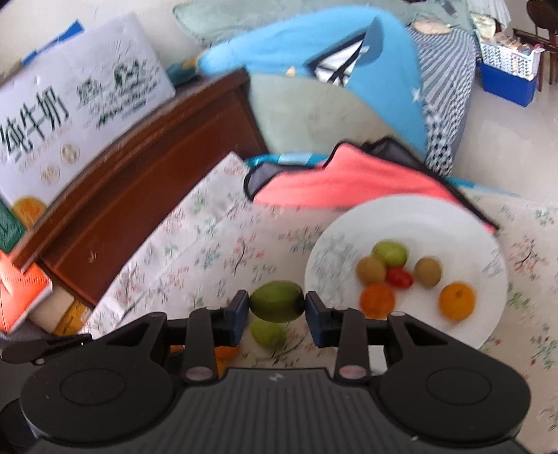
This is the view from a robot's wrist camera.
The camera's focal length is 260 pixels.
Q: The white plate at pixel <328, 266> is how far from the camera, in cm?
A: approximately 26.0 cm
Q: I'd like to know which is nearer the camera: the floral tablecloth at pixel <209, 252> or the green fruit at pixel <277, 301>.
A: the green fruit
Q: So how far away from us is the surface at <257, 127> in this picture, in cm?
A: approximately 50.1 cm
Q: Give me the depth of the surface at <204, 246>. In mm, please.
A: approximately 365 mm
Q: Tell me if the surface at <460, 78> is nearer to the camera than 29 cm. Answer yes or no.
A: no
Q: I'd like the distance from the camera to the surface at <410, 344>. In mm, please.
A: approximately 64 mm
